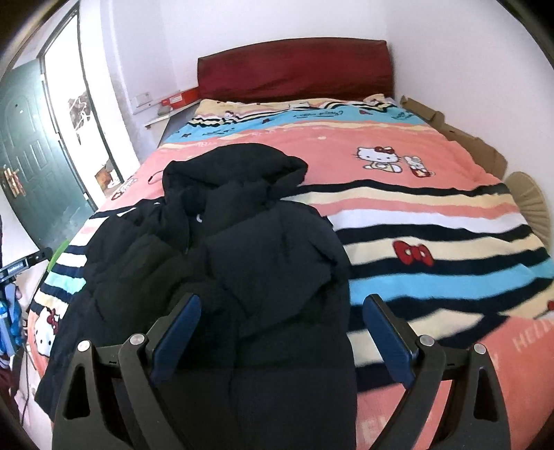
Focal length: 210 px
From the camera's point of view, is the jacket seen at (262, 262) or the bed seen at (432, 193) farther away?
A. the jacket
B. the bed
B. the bed
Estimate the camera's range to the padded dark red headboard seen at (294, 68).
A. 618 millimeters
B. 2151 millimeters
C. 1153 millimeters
C. 1153 millimeters
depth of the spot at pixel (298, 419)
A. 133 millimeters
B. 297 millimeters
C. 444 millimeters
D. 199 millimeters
A. 133 millimeters
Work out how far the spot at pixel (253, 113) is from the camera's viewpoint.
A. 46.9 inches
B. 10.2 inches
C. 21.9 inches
A. 46.9 inches
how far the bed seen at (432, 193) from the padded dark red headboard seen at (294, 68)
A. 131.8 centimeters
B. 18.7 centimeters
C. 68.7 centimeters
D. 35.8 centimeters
A. 131.8 centimeters
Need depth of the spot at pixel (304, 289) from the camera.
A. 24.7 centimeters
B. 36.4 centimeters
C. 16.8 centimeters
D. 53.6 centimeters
A. 24.7 centimeters
